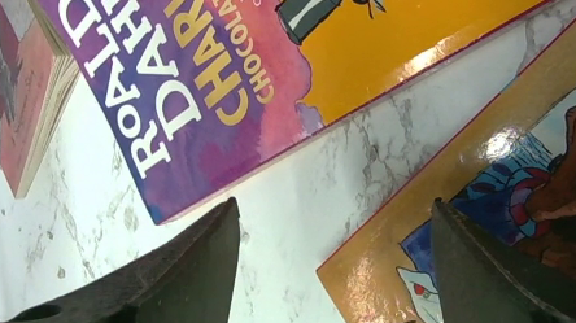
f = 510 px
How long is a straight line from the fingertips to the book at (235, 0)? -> 8.5 centimetres
